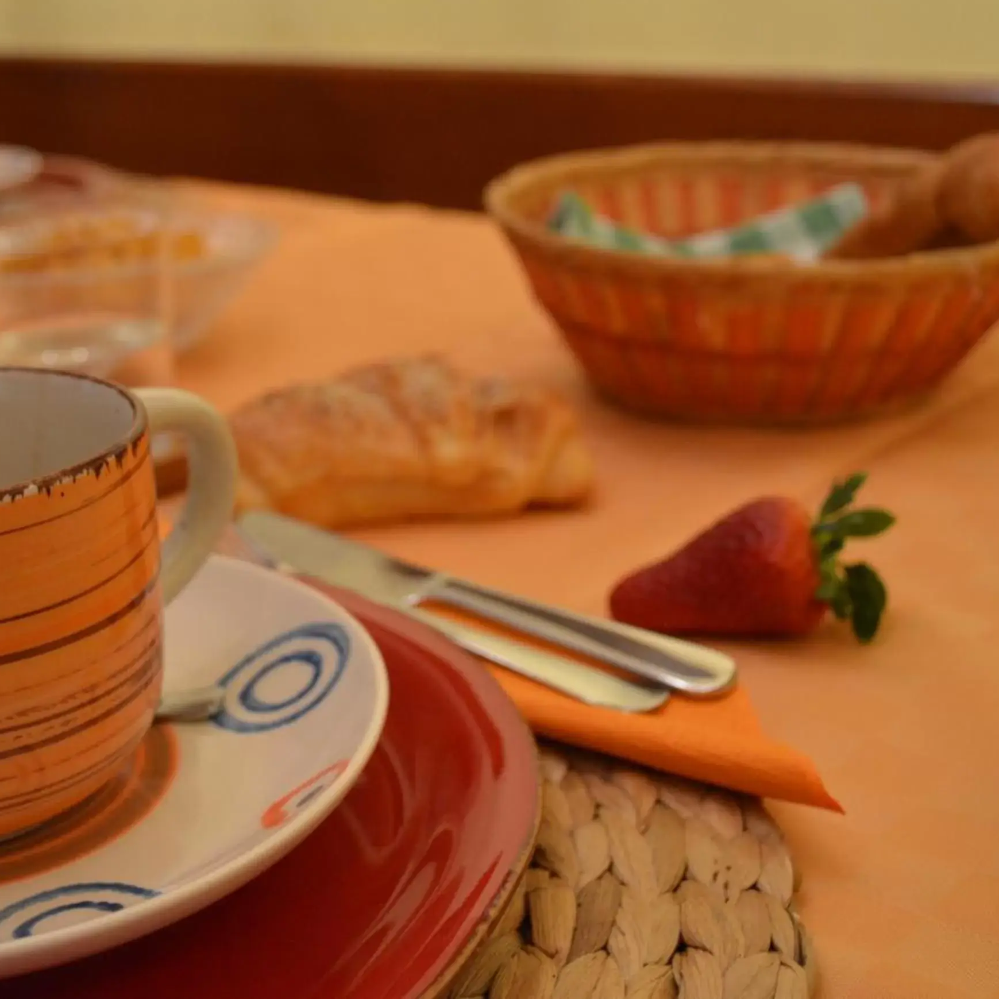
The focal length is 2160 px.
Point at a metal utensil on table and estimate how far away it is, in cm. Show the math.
Pixel: (490, 605)
Edges: (239, 525), (732, 681)
Apparent size = sqrt((732 - 239)**2 + (681 - 525)**2) = 517 px
True size ~ 13.6 cm
Distance = focal length * true size / apparent size = 2160 * 13.6 / 517 = 56.8 cm
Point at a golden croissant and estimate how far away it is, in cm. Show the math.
Pixel: (408, 446)
Edges: (239, 450), (583, 443)
Apparent size = sqrt((583 - 239)**2 + (450 - 443)**2) = 344 px
True size ~ 10.7 cm
Distance = focal length * true size / apparent size = 2160 * 10.7 / 344 = 67.2 cm
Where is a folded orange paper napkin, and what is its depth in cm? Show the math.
Pixel: (663, 736)
Edges: (311, 581), (833, 798)
Apparent size = sqrt((833 - 311)**2 + (798 - 581)**2) = 565 px
True size ~ 13.2 cm
Distance = focal length * true size / apparent size = 2160 * 13.2 / 565 = 50.5 cm
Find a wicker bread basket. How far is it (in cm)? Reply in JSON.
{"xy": [754, 304], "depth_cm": 67.8}
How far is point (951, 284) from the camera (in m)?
0.675
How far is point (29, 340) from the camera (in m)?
0.790
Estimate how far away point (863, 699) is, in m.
0.548
